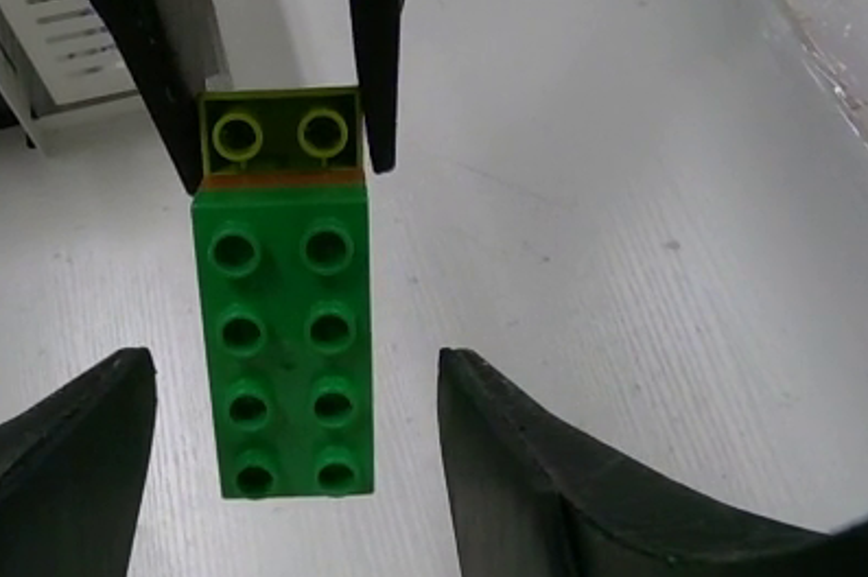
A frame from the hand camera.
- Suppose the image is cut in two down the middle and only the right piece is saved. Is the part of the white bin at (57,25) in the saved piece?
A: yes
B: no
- B
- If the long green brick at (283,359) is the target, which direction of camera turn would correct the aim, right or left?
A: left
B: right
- A
